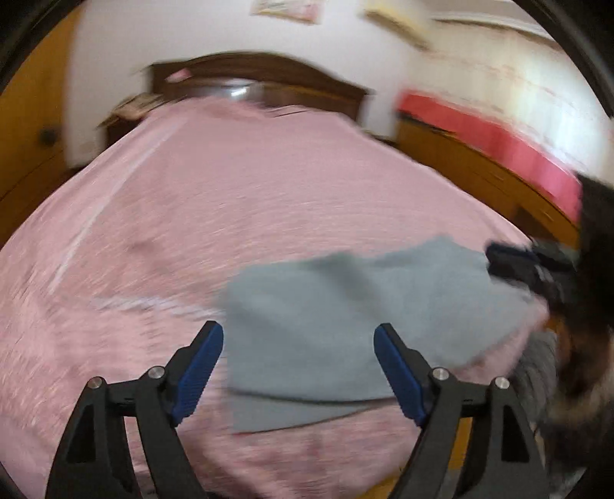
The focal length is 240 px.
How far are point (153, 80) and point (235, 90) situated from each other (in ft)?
2.67

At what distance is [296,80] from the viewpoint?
1.90 m

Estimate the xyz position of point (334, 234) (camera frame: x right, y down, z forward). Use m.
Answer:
(0.061, -0.041, 0.370)

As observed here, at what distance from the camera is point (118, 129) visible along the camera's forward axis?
1.19 m

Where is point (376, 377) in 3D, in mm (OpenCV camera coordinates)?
(76, 111, 196)

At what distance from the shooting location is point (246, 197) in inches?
16.47

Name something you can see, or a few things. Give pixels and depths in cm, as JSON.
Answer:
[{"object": "pink bedspread", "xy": [230, 200], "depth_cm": 40.2}]

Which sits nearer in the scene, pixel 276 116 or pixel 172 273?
pixel 172 273

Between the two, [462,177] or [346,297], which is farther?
[462,177]

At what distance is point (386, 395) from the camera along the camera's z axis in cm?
18.6

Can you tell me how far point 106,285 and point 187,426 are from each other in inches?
7.11

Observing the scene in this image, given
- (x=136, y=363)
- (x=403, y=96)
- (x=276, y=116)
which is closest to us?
(x=136, y=363)

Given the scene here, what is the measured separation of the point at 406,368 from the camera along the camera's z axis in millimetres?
74

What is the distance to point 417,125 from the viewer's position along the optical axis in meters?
2.37

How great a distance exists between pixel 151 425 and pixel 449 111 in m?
3.34

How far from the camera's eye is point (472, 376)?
0.22 m

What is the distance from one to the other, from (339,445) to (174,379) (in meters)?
0.17

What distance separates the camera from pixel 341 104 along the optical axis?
219.9 centimetres
